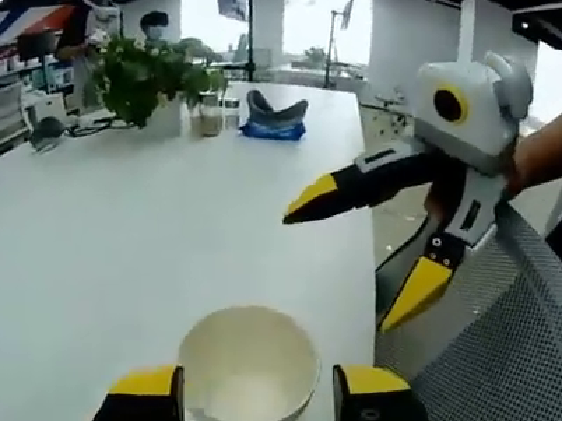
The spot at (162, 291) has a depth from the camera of 0.303 m.
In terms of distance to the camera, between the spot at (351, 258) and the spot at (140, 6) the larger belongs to the spot at (140, 6).
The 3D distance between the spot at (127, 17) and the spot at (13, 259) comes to 7.197 m.
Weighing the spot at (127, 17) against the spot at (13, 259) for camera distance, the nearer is the spot at (13, 259).
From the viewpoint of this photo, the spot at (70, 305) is 0.261 m away.
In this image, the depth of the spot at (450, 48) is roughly 4.226 m.
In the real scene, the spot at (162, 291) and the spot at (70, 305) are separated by 0.115 m, point to point.
